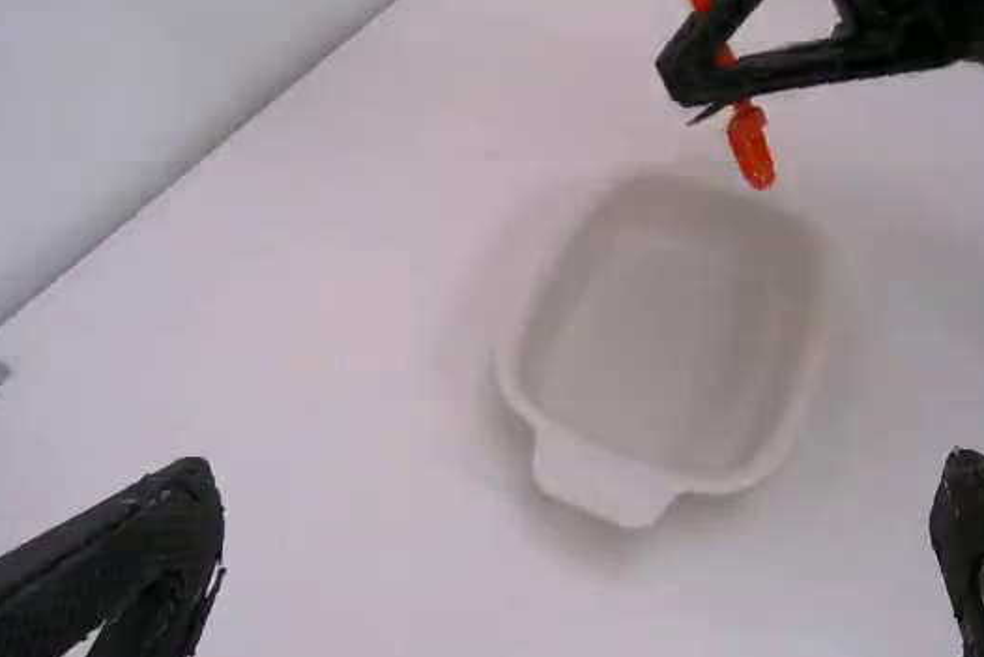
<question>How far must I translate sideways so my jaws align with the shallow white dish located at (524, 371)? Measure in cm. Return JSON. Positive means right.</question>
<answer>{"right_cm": -2.6}</answer>
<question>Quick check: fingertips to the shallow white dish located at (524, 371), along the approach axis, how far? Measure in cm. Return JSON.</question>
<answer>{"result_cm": 22.6}</answer>
